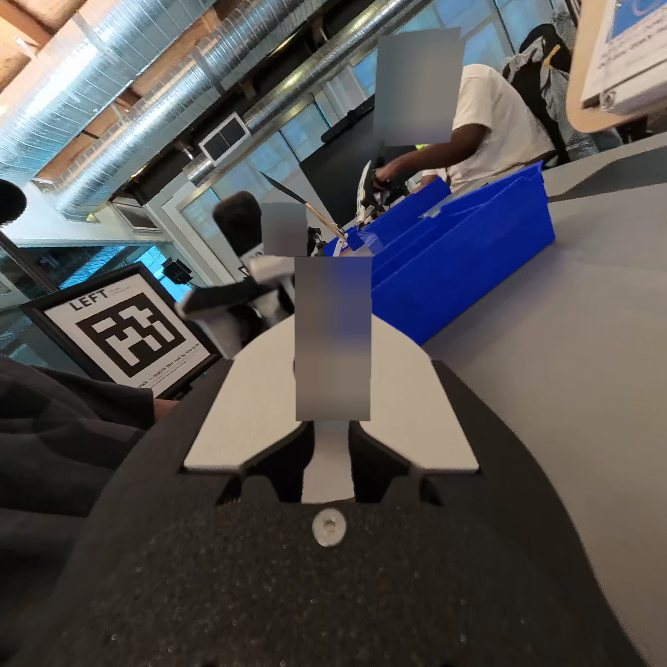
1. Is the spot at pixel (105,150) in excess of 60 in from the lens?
Yes.
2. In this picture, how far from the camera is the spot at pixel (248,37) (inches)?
Approximately 100.7 in.
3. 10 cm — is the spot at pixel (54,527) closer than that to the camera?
No.
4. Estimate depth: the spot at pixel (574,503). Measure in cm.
Approximately 14.3 cm.
